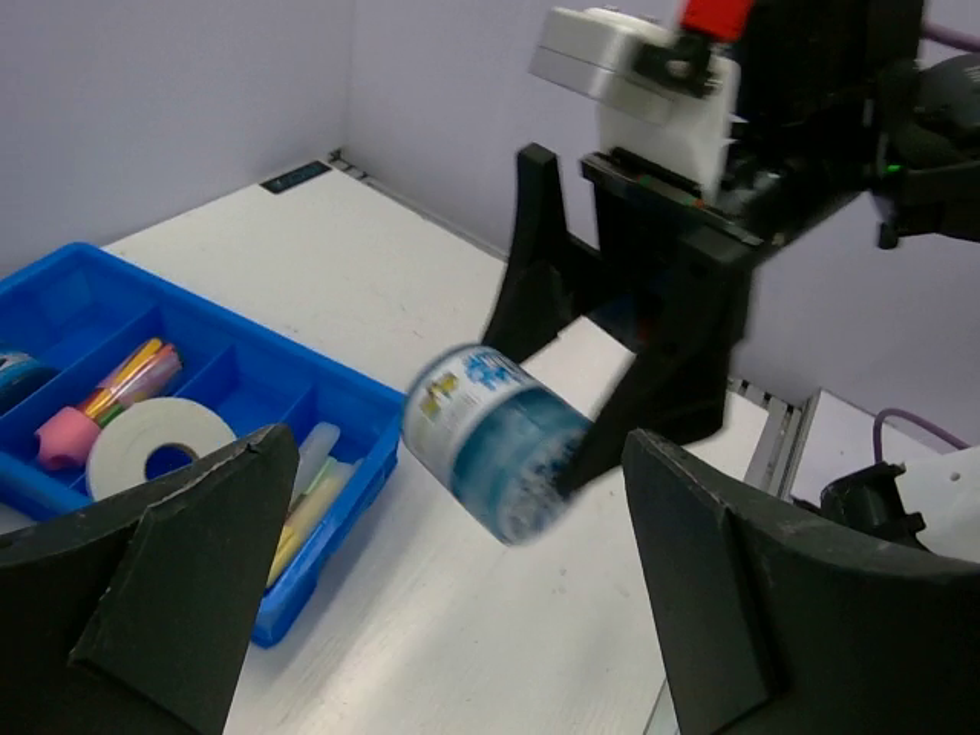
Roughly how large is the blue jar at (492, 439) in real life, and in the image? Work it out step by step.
True span ≈ 7.6 cm
Edge pixels: (417, 381), (555, 488)
Span in pixels = √((555 − 417)² + (488 − 381)²) = 175 px
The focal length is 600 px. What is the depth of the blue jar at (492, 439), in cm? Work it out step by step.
Distance from the camera = focal length × true span / span in pixels = 600 × 7.6 / 175 = 26.1 cm
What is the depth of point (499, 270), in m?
0.771
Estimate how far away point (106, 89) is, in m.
0.575
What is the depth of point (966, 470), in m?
0.400
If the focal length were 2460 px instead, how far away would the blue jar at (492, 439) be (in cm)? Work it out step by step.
Distance from the camera = focal length × true span / span in pixels = 2460 × 7.6 / 175 = 106.8 cm
